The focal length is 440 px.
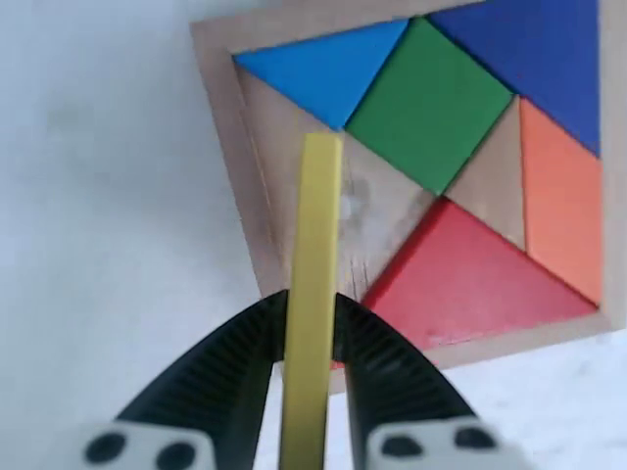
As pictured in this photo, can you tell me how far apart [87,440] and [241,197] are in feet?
0.29

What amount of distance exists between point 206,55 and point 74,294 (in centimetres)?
9.0

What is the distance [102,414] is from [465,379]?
0.14 metres

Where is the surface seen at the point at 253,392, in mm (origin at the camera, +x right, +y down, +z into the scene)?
(-12, 36, 98)

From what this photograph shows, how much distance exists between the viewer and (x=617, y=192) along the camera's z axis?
17.0cm

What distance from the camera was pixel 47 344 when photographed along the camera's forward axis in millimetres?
154

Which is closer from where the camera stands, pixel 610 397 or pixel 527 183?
pixel 527 183

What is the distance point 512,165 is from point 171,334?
13.5cm

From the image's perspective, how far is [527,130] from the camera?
15.6cm

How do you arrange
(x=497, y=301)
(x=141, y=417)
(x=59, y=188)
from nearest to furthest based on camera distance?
(x=141, y=417) → (x=59, y=188) → (x=497, y=301)

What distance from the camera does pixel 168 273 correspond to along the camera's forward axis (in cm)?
15.3

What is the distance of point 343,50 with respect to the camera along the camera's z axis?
0.14 meters

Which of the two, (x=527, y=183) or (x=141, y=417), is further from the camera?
(x=527, y=183)

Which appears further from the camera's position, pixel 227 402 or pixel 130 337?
pixel 130 337

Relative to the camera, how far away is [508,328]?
17.9 centimetres

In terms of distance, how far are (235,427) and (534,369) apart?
15.9cm

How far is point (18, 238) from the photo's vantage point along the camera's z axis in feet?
0.47

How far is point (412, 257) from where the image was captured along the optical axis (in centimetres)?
16.1

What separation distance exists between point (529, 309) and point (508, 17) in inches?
4.28

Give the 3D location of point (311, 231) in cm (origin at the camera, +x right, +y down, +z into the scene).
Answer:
(0.1, 0.1, 11.0)

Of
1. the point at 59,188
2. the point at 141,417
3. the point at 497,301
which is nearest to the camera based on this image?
the point at 141,417

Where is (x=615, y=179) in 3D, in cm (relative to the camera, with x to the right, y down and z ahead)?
(11.6, -1.8, 16.8)

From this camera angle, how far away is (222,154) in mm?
143
